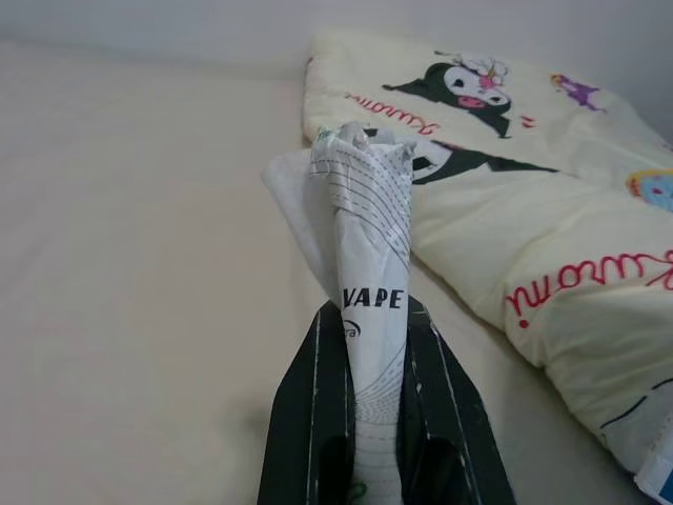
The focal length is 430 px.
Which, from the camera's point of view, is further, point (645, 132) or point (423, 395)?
point (645, 132)

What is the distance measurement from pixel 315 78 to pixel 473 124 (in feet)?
0.916

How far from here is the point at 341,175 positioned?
8.7cm

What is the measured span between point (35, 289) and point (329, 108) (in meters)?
0.427

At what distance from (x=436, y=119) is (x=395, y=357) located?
2.065 ft

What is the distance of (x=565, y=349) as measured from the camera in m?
0.320

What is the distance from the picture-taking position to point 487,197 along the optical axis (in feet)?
1.301

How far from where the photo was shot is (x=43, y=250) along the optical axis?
395 mm

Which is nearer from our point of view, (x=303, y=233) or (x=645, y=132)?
(x=303, y=233)

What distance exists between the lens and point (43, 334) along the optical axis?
0.331m

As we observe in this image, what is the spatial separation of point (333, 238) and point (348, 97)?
62.0 centimetres

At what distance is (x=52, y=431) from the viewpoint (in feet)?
0.921

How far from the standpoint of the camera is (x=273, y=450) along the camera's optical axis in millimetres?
61

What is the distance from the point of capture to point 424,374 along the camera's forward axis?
0.070 m

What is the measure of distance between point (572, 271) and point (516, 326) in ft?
0.203

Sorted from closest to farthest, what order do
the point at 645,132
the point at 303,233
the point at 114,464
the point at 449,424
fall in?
the point at 449,424
the point at 303,233
the point at 114,464
the point at 645,132

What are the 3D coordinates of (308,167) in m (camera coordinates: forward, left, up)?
(0.098, 0.007, 0.019)

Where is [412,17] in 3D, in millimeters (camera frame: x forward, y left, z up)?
(805, -138, 442)

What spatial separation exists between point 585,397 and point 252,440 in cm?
23.8

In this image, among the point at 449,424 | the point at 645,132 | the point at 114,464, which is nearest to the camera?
the point at 449,424

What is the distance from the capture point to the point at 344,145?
8.9 cm

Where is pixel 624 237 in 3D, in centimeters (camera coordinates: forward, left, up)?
(34.7, -23.2, 1.1)

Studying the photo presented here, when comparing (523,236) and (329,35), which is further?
(329,35)
